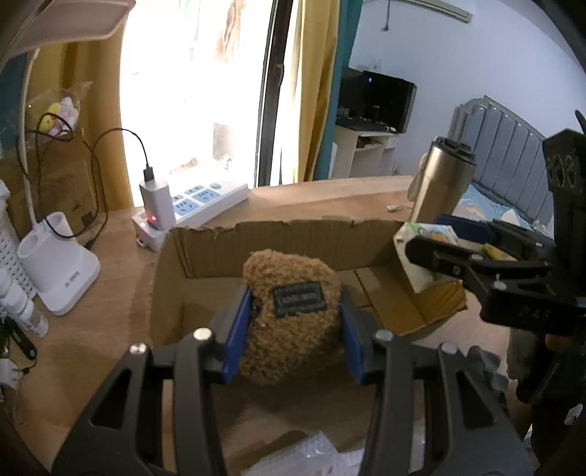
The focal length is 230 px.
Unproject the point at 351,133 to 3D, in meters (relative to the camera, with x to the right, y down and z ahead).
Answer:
(0.326, -0.558, 1.097)

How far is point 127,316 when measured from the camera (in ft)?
0.58

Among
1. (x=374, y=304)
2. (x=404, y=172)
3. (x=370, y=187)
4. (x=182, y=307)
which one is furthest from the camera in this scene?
(x=404, y=172)

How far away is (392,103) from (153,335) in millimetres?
1912

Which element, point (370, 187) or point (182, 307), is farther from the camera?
point (370, 187)

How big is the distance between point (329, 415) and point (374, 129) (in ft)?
4.72

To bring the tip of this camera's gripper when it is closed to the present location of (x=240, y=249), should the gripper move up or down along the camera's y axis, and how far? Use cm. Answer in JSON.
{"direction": "up", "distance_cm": 2.3}

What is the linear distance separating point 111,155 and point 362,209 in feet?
1.61

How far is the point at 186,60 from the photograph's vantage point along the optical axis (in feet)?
3.12

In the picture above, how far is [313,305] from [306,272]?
0.060 feet

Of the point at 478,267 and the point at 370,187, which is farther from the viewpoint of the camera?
the point at 370,187

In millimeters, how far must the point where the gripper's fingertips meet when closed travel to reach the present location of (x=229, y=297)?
106

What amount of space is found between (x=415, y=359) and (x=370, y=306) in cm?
17.0

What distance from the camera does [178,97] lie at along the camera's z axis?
1.12 m

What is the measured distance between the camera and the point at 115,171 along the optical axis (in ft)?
1.08

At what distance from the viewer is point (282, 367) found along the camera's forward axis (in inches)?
3.47

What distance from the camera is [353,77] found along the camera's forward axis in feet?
4.27

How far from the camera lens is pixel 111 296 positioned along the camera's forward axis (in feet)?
0.61

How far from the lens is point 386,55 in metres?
1.35

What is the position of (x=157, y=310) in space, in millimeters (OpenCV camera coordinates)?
(-96, 53, 135)

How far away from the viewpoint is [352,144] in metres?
1.13

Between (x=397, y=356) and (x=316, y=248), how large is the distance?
176mm

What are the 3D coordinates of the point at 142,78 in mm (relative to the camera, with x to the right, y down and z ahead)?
(-939, -998, 909)

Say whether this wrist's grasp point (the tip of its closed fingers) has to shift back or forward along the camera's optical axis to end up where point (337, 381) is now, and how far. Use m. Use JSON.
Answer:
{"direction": "forward", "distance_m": 0.032}

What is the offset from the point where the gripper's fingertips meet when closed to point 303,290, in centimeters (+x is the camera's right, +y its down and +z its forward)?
(0.6, -0.9, -2.5)

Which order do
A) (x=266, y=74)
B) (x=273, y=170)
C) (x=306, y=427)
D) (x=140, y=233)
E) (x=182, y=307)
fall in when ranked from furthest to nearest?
(x=273, y=170) → (x=266, y=74) → (x=140, y=233) → (x=182, y=307) → (x=306, y=427)
